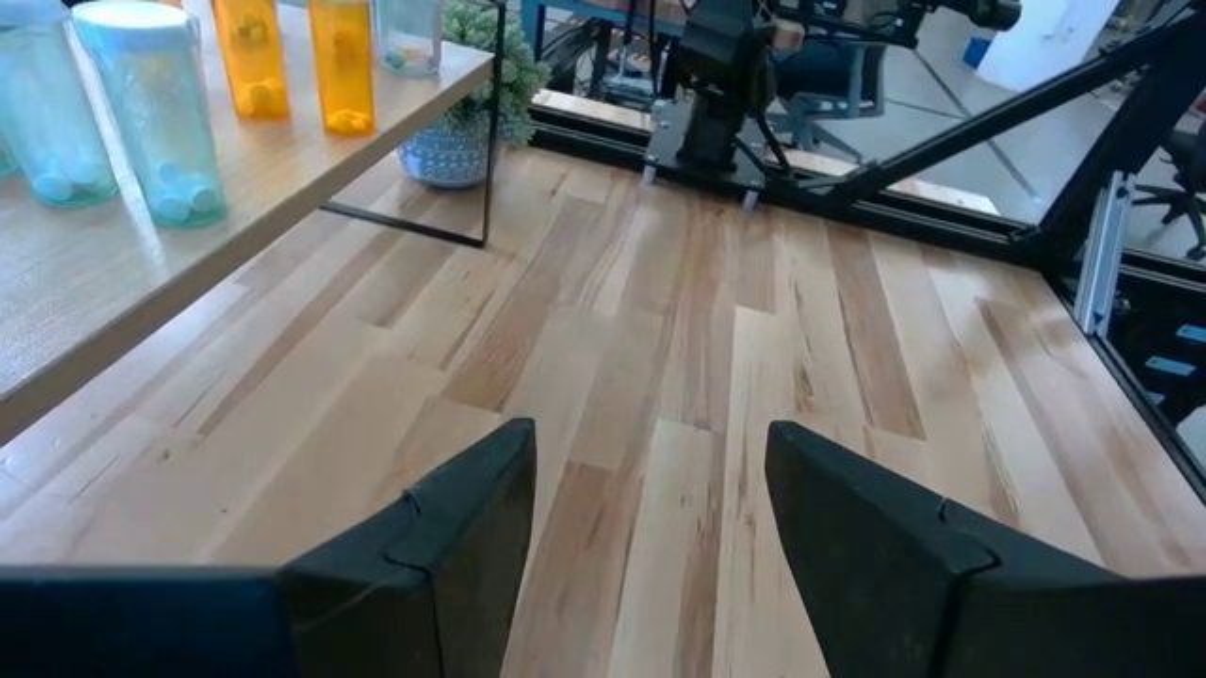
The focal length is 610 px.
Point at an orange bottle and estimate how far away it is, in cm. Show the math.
Position in the image: (266, 59)
Endpoints: (225, 63), (281, 54)
Apparent span = √((281 - 225)² + (63 - 54)²) = 57 px
True span ≈ 2.3 cm
Depth = focal length · true span / apparent span = 610 · 2.3 / 57 = 24.6 cm
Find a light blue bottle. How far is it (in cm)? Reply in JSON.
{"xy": [48, 123], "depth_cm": 18.6}
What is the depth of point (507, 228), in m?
0.52
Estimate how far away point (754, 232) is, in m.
0.59
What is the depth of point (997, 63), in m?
3.91
